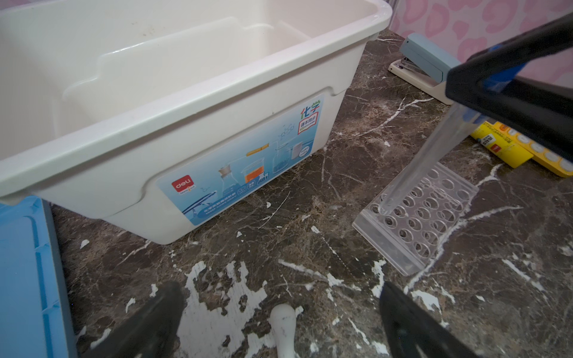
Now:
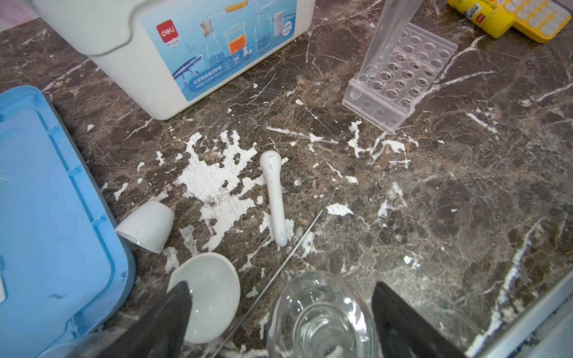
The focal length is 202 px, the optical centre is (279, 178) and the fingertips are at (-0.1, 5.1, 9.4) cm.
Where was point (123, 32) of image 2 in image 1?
[134, 197]
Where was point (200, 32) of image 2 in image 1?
[218, 176]
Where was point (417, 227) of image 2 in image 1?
out of view
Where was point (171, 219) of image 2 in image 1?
out of view
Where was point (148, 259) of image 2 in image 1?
out of view
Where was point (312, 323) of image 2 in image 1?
out of view
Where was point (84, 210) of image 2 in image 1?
out of view
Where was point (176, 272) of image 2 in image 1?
out of view
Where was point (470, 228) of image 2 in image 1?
out of view
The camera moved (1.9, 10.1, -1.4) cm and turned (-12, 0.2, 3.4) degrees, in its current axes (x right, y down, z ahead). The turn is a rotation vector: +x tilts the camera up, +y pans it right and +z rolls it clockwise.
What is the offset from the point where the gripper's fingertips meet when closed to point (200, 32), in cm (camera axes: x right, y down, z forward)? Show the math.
Same point in image 1: (218, 176)
Lens distortion: small, but non-square pixels can throw off triangulation
Depth by eye ≈ 20.7 cm
Right of the camera ≈ -8.1 cm
Down from the camera ≈ -14.0 cm
From the fingertips = (right, down, depth) − fingertips = (-8.1, -14.0, 20.7) − (-0.1, 5.1, 9.4) = (-8.0, -19.1, 11.3) cm
Would closing now pinch that exact spot? no
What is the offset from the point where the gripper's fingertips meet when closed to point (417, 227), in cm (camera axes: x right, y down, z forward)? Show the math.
Same point in image 1: out of view, so can't triangulate
Depth by eye ≈ 21.1 cm
Right of the camera ≈ 14.5 cm
Down from the camera ≈ 4.8 cm
From the fingertips = (right, down, depth) − fingertips = (14.5, 4.8, 21.1) − (-0.1, 5.1, 9.4) = (14.6, -0.3, 11.7) cm
Would closing now pinch that exact spot? no
